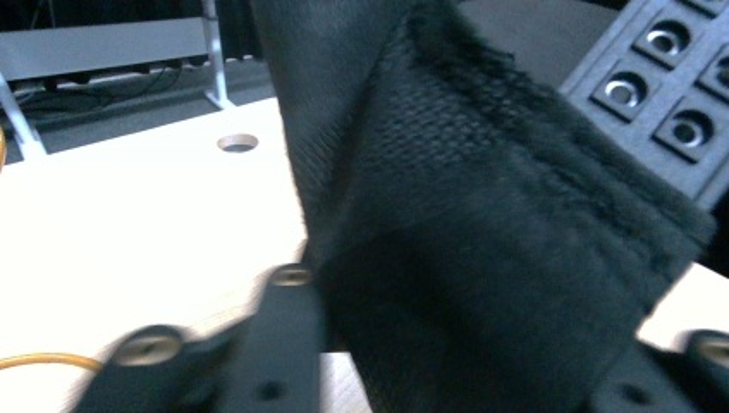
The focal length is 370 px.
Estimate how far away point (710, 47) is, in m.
0.073
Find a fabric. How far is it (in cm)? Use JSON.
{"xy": [502, 245], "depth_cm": 6.3}
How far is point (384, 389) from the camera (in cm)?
7.9
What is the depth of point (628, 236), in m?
0.060
